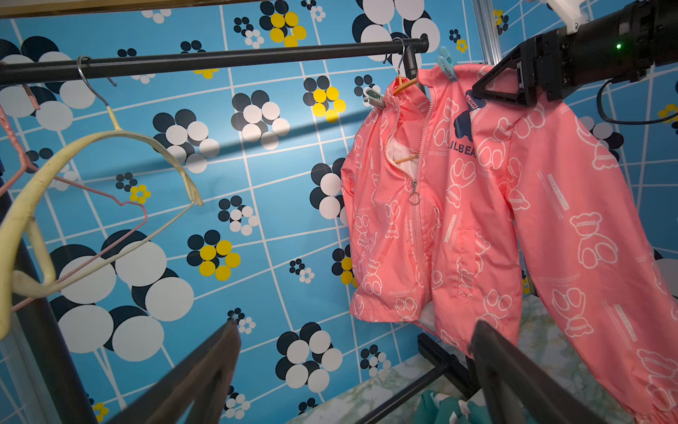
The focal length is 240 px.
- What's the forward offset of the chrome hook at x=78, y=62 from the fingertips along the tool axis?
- Approx. 237 millimetres
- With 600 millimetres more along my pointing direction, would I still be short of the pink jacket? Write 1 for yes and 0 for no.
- 0
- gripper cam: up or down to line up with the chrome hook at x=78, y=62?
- Up
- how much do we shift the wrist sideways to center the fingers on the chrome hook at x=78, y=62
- 302 millimetres to the left
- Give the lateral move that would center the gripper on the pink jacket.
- 221 millimetres to the right
